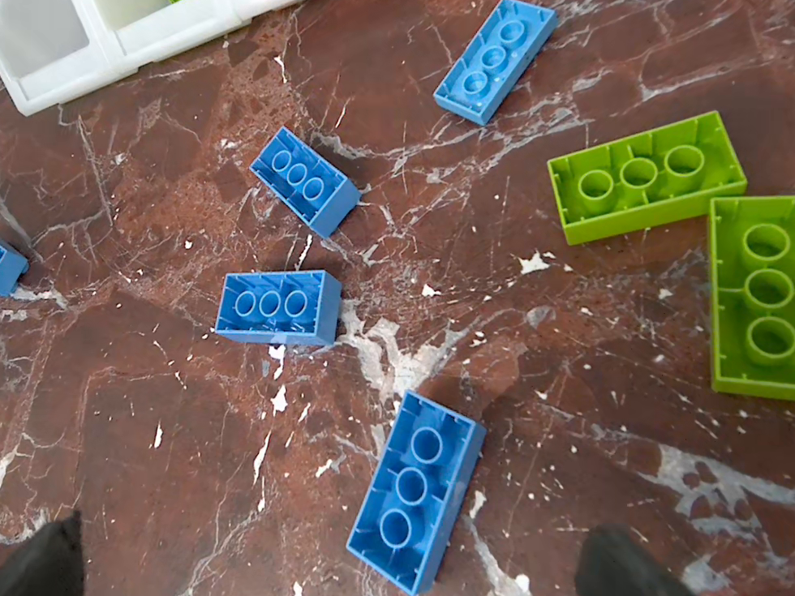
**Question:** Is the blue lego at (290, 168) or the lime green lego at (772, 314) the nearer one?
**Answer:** It looks like the lime green lego is nearer.

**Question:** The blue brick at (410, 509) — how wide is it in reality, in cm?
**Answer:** About 3.6 cm across.

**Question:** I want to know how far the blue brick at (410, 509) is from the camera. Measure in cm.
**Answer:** Roughly 21.8 cm from the viewpoint.

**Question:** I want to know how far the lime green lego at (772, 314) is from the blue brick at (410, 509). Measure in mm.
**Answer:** They're about 144 mm apart.

